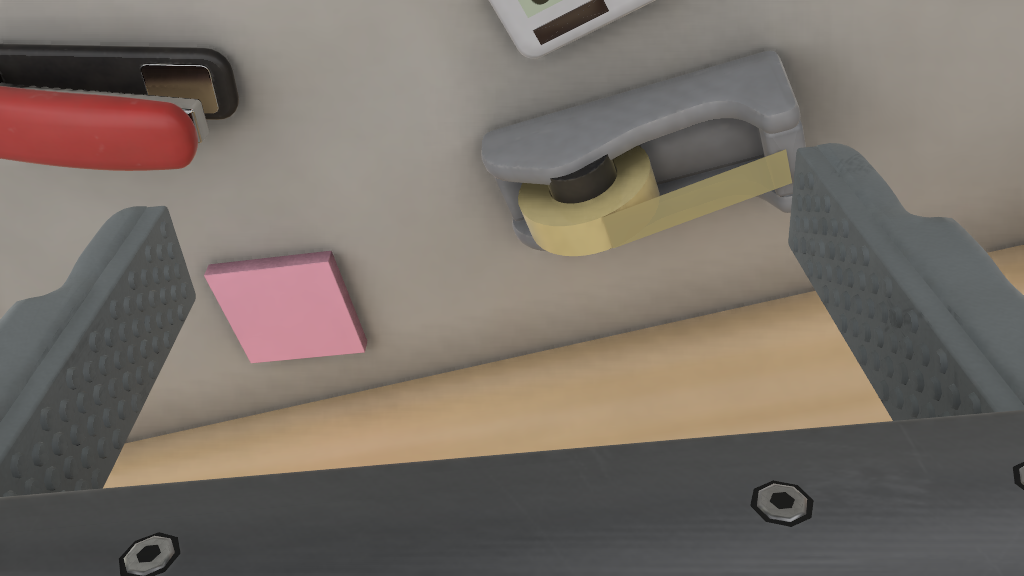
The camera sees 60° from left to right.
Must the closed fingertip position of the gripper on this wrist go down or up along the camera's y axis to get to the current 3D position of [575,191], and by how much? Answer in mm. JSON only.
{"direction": "up", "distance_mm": 33}

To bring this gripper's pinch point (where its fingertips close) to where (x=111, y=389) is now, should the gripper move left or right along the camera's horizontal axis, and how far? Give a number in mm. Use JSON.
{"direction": "left", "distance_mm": 54}

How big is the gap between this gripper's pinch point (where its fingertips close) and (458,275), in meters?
0.366

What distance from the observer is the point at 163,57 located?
0.430 meters

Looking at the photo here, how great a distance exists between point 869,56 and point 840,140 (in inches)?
1.85

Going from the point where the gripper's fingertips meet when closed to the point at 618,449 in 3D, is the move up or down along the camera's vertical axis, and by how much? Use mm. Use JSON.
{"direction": "down", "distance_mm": 26}

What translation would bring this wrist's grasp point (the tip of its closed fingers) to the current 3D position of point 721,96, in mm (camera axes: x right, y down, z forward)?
(100, -76, 245)

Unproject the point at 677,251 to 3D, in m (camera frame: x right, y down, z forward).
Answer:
(0.094, -0.021, 0.511)

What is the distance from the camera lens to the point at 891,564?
65 mm

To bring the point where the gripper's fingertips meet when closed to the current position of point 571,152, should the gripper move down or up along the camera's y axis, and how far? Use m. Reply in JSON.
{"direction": "up", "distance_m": 0.051}

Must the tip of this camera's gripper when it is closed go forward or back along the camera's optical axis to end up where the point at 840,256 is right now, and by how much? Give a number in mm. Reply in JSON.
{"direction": "back", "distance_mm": 26}

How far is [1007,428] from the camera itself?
0.248ft

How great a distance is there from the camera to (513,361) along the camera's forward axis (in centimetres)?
57.0

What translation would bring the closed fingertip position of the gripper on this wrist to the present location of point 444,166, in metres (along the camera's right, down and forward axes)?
(-0.031, -0.053, 0.313)

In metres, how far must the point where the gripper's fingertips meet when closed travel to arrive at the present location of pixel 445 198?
0.331

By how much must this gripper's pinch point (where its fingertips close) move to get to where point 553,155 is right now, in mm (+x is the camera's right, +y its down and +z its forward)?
(24, -51, 257)

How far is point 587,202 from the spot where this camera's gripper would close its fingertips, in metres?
0.259

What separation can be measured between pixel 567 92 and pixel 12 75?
27.2cm

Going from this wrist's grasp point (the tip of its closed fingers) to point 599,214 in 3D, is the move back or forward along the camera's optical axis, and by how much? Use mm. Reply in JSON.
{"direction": "forward", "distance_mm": 245}

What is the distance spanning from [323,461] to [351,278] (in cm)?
12.1
